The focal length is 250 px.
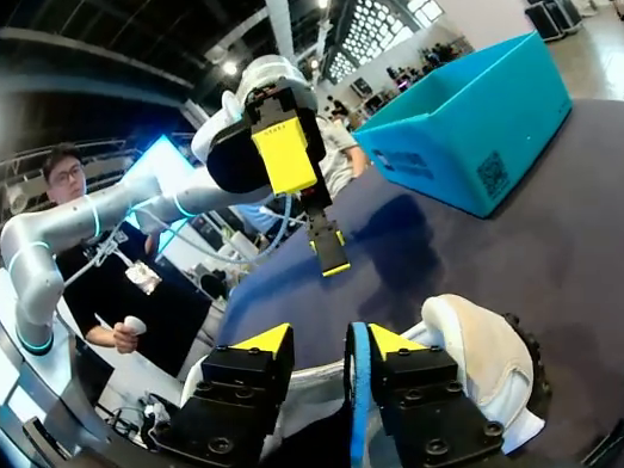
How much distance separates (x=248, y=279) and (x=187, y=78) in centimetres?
717.3

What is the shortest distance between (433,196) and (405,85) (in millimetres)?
7730

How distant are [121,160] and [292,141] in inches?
306.34

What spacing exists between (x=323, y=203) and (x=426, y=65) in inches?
314.84

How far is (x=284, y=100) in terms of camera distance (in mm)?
156

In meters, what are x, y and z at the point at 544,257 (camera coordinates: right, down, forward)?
(0.207, 0.021, 0.152)

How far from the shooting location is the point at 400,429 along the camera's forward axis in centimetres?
5.0

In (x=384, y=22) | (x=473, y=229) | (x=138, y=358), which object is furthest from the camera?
(x=384, y=22)

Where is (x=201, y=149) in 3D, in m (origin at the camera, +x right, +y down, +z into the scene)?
(-0.169, -0.126, 0.339)

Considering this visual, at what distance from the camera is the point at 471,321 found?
0.249 feet

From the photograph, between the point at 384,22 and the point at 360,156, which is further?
the point at 384,22

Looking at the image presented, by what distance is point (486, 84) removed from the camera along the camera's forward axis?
7.56 inches

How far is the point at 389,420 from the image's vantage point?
6.0 cm

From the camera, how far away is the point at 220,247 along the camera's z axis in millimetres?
4733

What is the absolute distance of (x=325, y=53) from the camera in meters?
6.886

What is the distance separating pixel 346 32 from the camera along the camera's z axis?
6.153 metres

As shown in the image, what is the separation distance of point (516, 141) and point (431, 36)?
7.894 meters

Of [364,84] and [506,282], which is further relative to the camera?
[364,84]

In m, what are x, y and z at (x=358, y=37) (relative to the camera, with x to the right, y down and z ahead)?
(1.346, -6.275, 6.120)

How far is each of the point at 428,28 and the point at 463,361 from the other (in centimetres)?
818.8

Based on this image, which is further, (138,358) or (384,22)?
(384,22)

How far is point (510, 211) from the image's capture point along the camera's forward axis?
22.1cm

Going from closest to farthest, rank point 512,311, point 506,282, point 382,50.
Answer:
point 512,311 < point 506,282 < point 382,50
